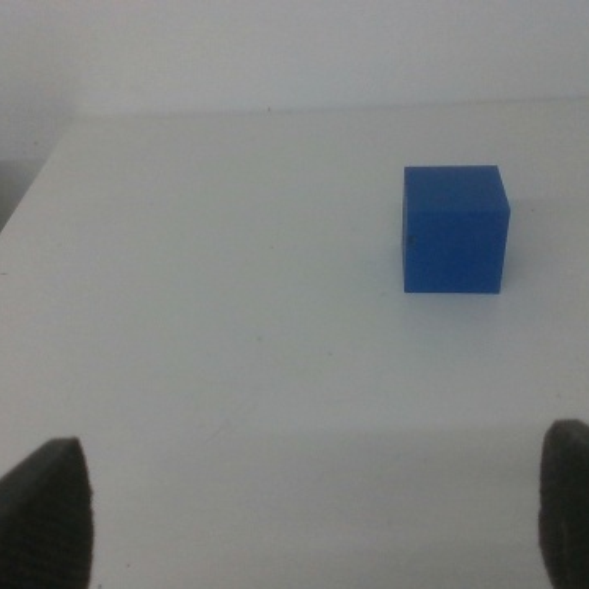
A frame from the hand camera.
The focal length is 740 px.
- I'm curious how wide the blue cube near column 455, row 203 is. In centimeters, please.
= 4.8
